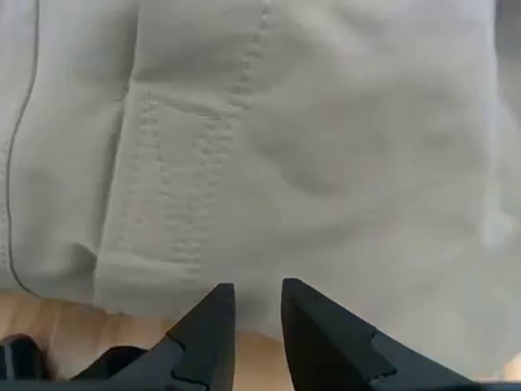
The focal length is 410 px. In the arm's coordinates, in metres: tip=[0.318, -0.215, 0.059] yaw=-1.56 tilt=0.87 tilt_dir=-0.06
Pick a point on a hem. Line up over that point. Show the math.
Hem: pixel (159, 270)
Where the gripper would land: (256, 313)
Offset right in the image ≈ -0.028 m
Offset up in the image ≈ 0.009 m
Image right, in the arm's axes = (cos(yaw), sin(yaw)) = (cos(-1.56), sin(-1.56)) = (0.011, -1.000)
Image up, in the arm's axes = (-sin(yaw), cos(yaw)) = (1.000, 0.011)
Move = offset right * image right + offset up * image up = -0.028 * (0.011, -1.000) + 0.009 * (1.000, 0.011) = (0.009, 0.028) m
Target = tip + move = (0.318, -0.215) + (0.009, 0.028) = (0.327, -0.187) m
Distance to move = sqrt(0.009^2 + 0.028^2) = 0.029 m
Already lined up (within 0.02 m)? 0.029 >= 0.02, so no
